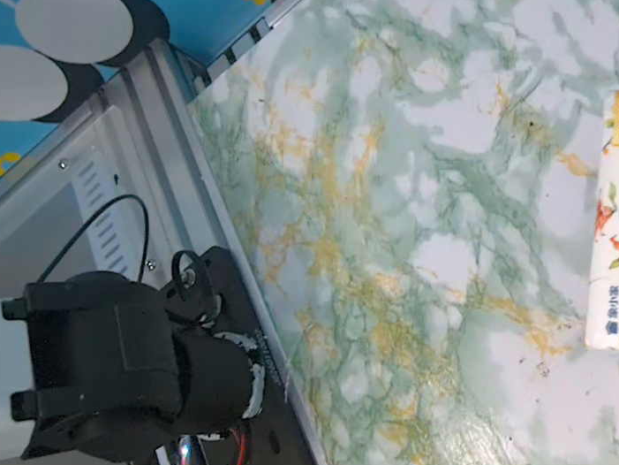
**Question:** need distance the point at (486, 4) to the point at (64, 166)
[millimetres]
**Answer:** 401 mm

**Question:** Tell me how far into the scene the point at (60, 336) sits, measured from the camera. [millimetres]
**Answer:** 354 mm

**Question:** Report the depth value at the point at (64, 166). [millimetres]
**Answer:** 634 mm

